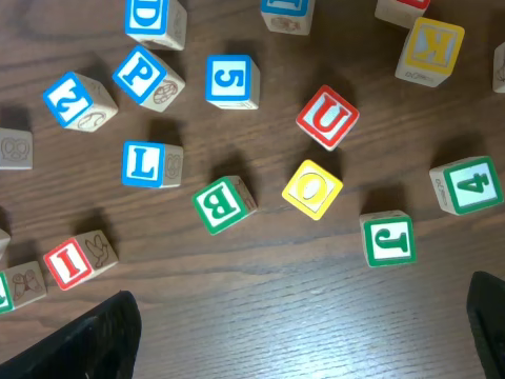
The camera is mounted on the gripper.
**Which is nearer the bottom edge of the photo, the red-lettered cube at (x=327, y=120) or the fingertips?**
the fingertips

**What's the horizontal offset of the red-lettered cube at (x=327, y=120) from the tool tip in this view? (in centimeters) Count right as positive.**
2.2

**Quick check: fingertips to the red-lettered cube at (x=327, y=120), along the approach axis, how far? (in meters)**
0.145

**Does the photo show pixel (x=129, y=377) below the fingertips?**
yes

